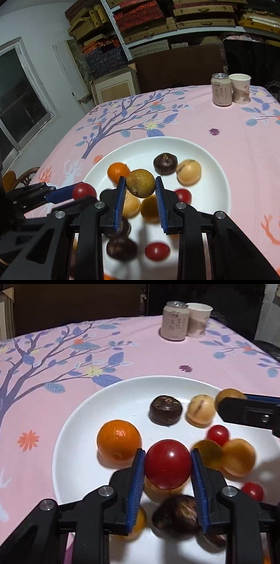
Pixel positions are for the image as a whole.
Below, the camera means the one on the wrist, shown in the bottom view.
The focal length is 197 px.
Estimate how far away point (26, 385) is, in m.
0.28
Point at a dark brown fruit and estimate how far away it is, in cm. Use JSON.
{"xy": [165, 410], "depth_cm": 24.3}
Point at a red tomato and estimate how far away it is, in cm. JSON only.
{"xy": [168, 464], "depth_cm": 10.3}
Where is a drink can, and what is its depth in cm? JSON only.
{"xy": [175, 321], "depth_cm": 43.3}
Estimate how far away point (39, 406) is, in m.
0.25
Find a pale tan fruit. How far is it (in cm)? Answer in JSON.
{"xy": [201, 410], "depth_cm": 24.4}
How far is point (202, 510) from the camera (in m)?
0.07
